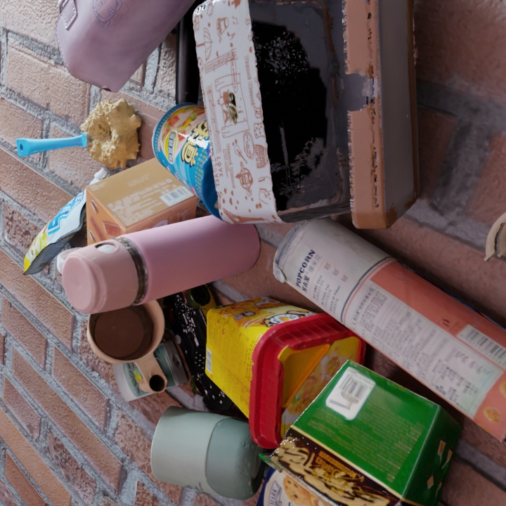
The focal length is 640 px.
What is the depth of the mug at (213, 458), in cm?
70.1
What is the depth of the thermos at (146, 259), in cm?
61.7
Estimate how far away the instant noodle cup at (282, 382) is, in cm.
59.4
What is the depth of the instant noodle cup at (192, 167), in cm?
61.3
